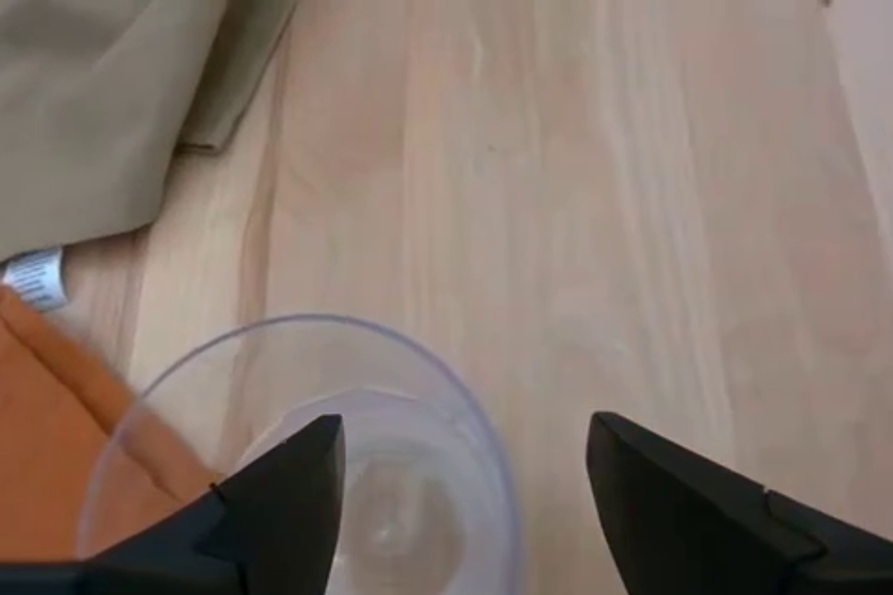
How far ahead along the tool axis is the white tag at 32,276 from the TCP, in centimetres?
Approximately 11.4 centimetres.
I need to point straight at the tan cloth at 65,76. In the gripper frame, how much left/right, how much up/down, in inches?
The gripper should go 5.7 inches left and 2.7 inches up.
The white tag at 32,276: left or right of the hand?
Left, no doubt.
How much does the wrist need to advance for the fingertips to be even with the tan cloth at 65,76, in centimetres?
Approximately 15.5 centimetres.
